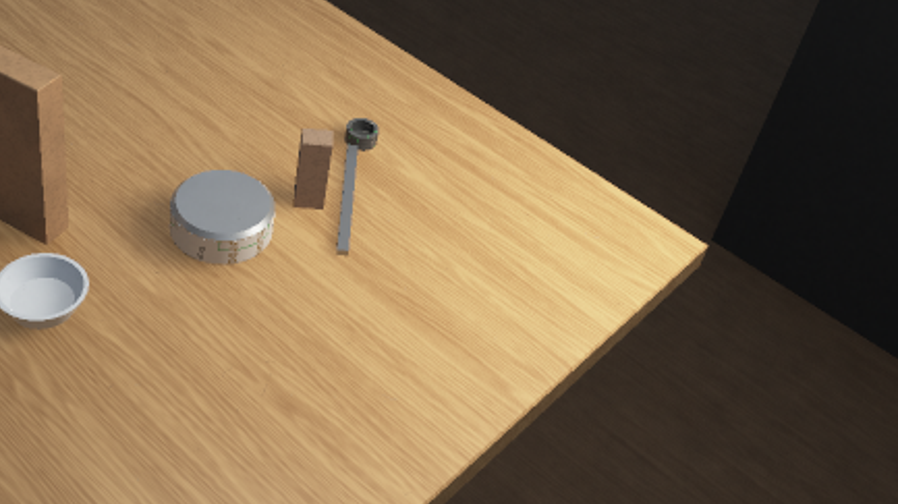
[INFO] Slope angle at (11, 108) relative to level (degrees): 90
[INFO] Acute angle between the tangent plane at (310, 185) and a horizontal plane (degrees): 90
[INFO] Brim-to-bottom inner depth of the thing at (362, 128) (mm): 12
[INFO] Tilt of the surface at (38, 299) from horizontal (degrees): 0
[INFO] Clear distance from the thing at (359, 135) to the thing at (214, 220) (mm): 124
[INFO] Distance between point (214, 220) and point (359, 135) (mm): 194
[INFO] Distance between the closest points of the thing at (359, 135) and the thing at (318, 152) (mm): 72
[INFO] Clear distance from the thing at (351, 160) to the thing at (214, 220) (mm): 55
